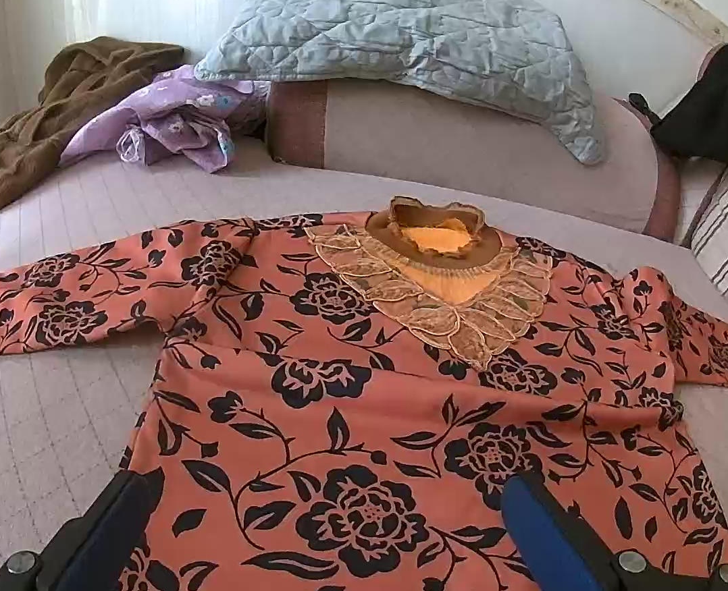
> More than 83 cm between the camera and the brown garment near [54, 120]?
No
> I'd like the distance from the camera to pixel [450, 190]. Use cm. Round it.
63 cm
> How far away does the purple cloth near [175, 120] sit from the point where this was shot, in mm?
522 mm
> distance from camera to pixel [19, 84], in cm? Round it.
83 cm
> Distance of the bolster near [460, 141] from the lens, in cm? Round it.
64 cm
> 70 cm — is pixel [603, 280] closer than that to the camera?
Yes
